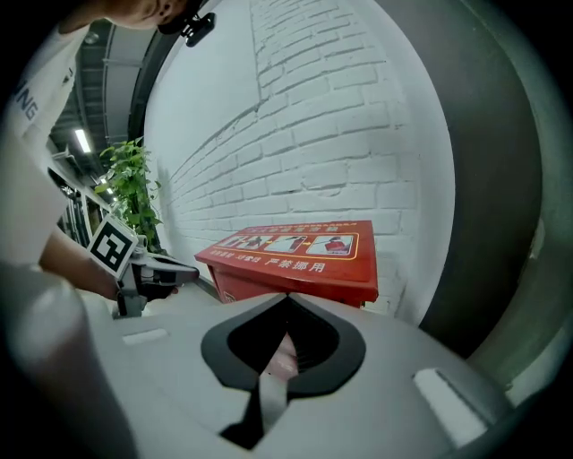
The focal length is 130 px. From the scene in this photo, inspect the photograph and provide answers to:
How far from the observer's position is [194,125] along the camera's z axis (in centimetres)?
54.7

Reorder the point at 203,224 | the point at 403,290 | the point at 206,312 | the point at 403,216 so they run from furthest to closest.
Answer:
the point at 203,224, the point at 403,290, the point at 403,216, the point at 206,312

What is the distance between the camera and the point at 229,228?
597mm

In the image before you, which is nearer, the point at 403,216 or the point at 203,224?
the point at 403,216

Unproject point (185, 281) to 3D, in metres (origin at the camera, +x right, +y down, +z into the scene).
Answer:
(-0.187, 0.097, 0.205)

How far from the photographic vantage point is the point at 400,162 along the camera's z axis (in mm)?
227

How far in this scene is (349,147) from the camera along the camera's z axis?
274 millimetres

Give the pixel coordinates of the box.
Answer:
[295,255]

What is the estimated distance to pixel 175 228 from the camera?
113.8 centimetres

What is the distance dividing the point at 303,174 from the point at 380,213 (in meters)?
0.22

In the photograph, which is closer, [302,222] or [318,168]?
[318,168]

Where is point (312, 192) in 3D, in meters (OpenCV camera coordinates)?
(0.068, -0.097, 0.355)

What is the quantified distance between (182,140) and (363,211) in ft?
3.54

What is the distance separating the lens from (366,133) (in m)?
0.24

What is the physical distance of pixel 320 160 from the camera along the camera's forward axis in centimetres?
31.9

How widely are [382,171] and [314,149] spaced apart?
0.17 m

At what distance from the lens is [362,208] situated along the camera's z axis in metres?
0.30

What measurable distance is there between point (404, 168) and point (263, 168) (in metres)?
0.39
